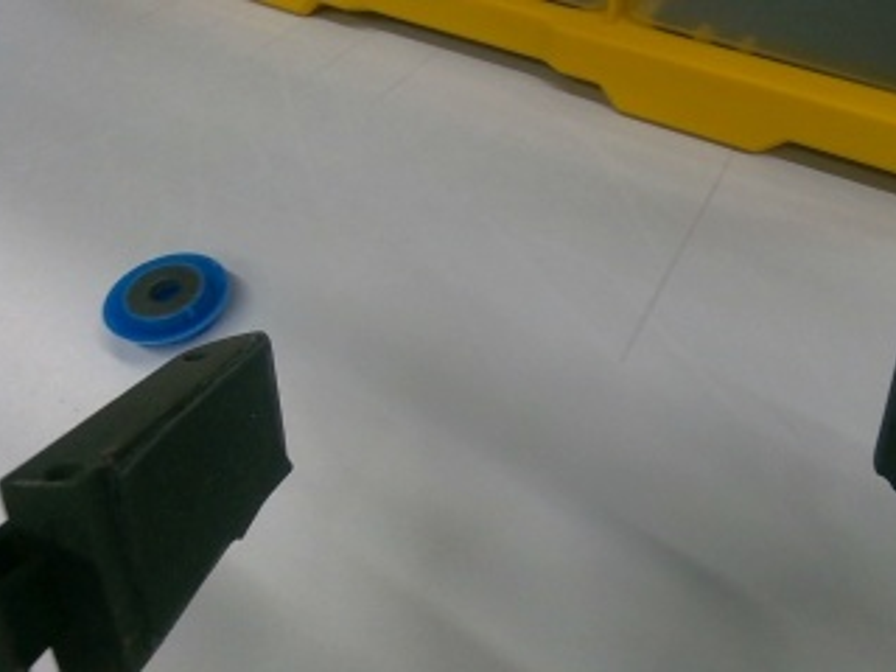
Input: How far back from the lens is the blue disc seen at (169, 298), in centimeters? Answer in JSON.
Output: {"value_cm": 15.0}
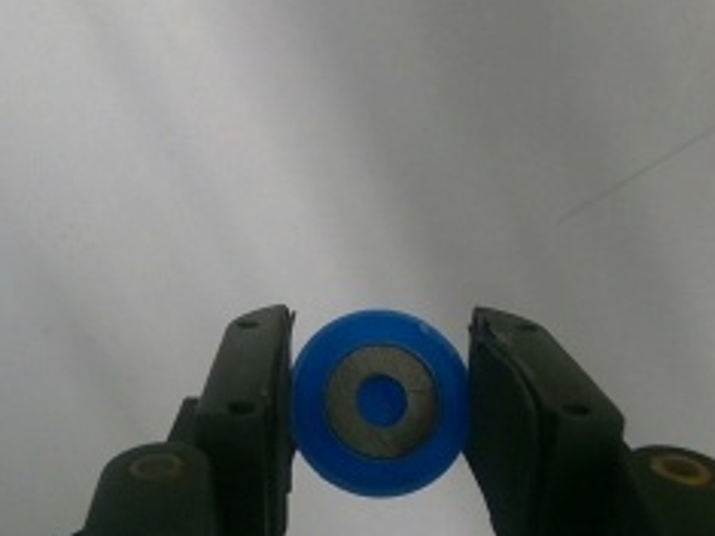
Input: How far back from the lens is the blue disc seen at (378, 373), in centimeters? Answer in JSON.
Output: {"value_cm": 8.9}
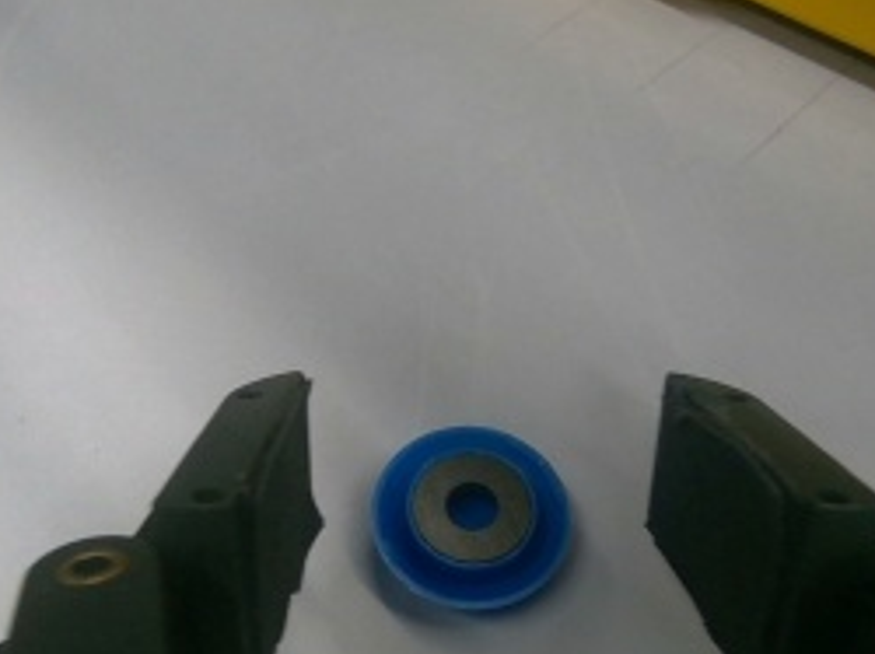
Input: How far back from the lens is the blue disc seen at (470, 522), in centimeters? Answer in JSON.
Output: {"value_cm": 11.3}
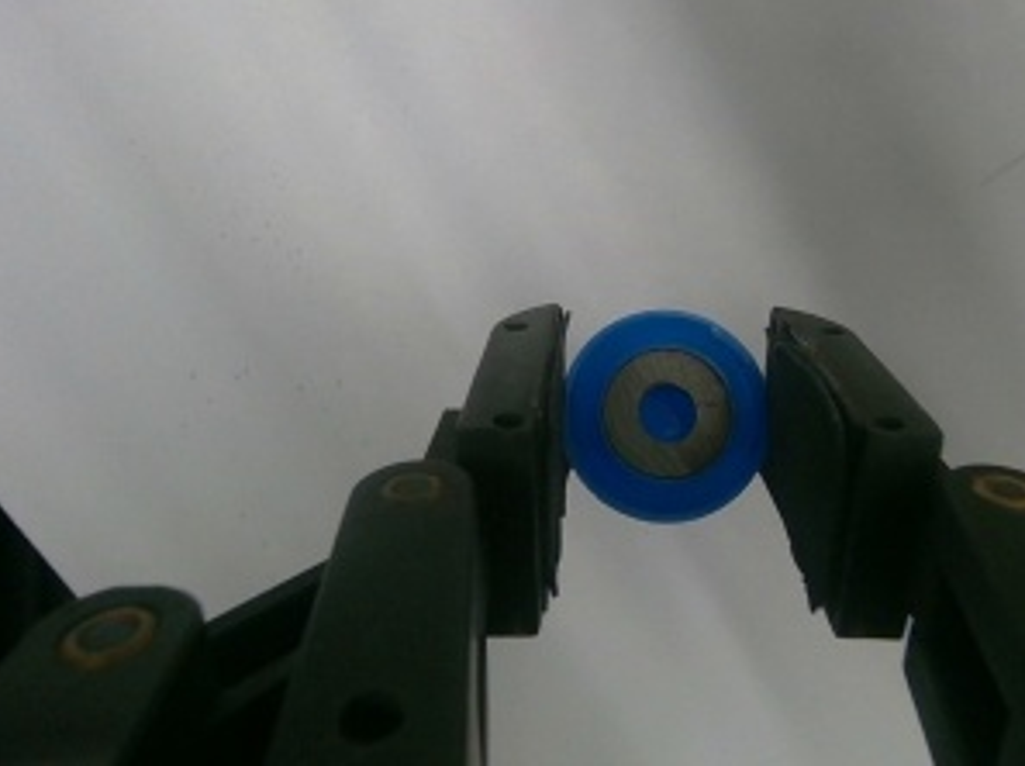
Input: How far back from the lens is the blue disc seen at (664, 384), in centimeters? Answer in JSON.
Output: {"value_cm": 8.9}
